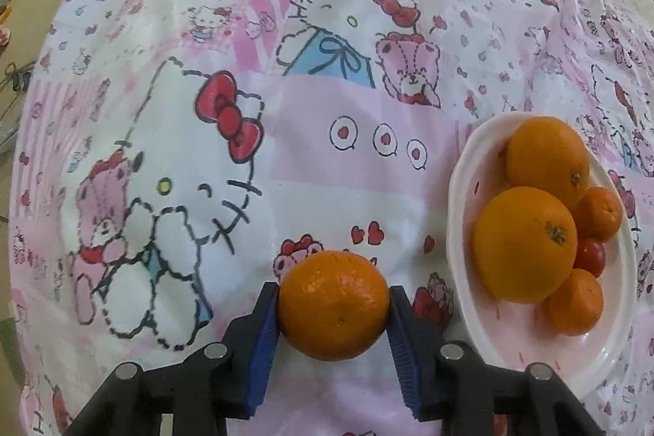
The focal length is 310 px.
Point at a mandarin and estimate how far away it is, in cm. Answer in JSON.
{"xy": [546, 154], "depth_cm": 14.5}
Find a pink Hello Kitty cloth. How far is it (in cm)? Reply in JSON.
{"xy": [265, 82], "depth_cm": 15.3}
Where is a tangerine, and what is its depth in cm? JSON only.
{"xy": [334, 295], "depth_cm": 10.1}
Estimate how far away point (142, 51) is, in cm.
13.8
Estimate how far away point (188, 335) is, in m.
0.116
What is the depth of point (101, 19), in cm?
15.3
